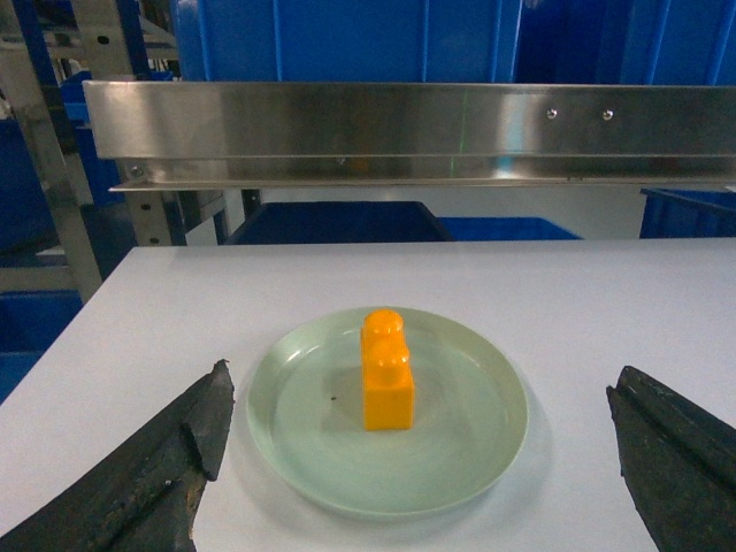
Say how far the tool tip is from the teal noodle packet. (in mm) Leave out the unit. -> No teal noodle packet in view.
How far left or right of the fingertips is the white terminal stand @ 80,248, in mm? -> Not in view.
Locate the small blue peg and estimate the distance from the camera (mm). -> No small blue peg visible.
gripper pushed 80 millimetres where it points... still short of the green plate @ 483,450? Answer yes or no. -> Yes.
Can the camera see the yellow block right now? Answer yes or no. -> Yes.
